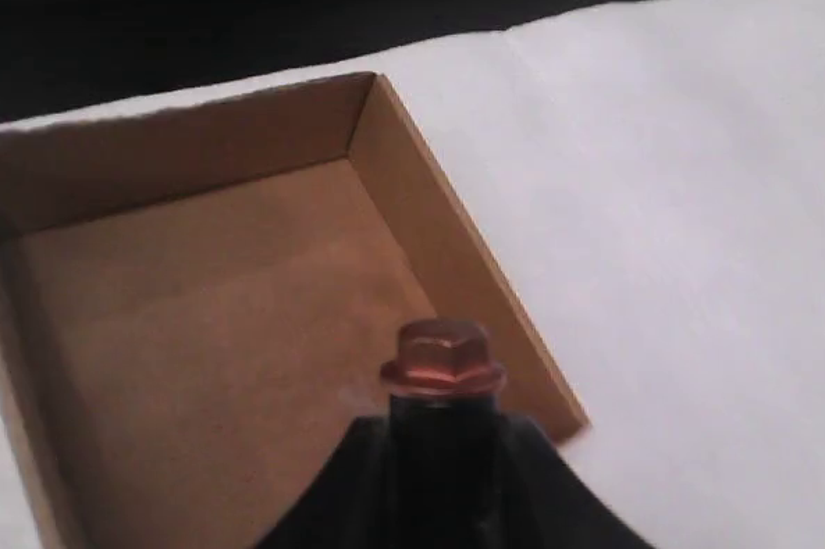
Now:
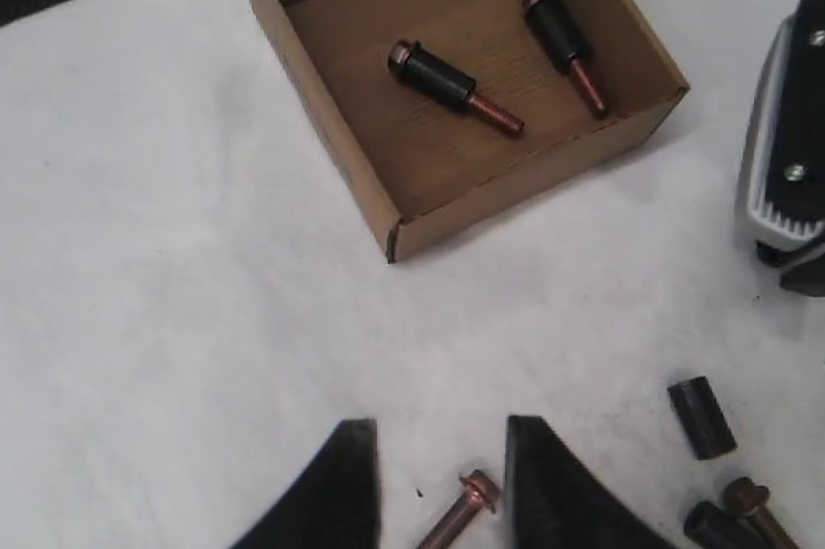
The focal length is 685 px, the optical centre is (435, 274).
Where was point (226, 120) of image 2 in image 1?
out of view
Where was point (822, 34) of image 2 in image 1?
moved
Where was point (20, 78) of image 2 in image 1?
out of view
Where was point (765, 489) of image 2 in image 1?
out of view
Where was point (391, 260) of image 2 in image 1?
out of view
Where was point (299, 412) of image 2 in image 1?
out of view
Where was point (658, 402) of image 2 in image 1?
out of view
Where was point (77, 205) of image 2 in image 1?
out of view
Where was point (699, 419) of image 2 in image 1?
out of view
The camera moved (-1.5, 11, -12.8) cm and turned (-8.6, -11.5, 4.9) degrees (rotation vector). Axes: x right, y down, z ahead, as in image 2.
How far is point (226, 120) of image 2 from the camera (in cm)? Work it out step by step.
Same point in image 1: out of view, so can't triangulate
Depth by eye ≈ 33.5 cm
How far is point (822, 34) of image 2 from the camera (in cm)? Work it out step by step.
Same point in image 1: it moved, so can't triangulate
Depth by eye ≈ 21.9 cm
